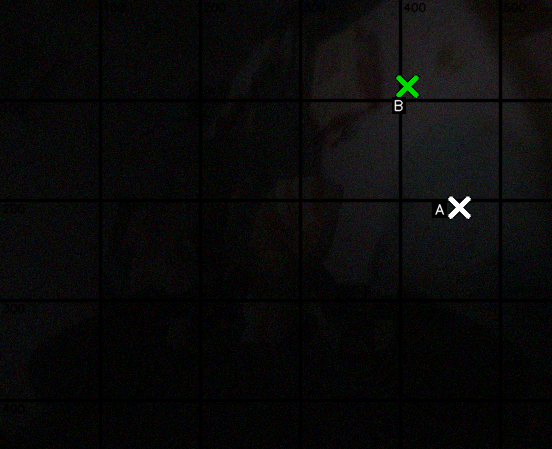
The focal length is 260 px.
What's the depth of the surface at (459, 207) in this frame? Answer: 12.5 cm
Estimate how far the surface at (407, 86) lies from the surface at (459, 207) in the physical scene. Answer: 25.9 cm
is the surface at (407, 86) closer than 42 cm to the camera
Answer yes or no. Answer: yes
